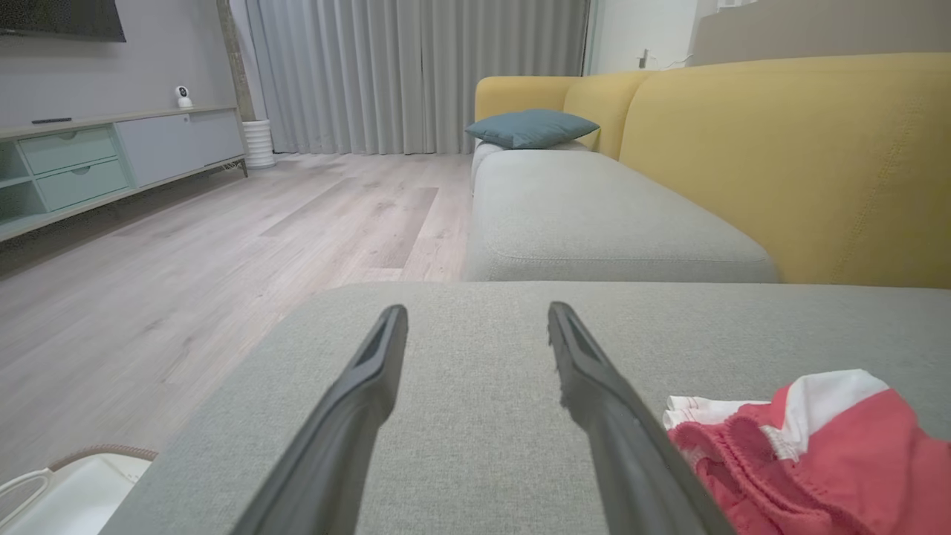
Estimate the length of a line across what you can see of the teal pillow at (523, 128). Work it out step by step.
Real size: about 64.9 cm
Edge pixels: (465, 131), (598, 126)
Size in pixels = sqrt((598 - 465)^2 + (131 - 126)^2) = 133 px
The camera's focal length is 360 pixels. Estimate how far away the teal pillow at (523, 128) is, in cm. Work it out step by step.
Distance from the camera = focal length * real size / size in pixels = 360 * 64.9 / 133 = 175.7 cm
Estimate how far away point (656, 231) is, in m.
0.680
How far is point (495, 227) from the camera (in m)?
0.745
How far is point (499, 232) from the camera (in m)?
0.722
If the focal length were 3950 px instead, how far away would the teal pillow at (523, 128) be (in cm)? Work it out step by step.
Distance from the camera = focal length * real size / size in pixels = 3950 * 64.9 / 133 = 1927.5 cm
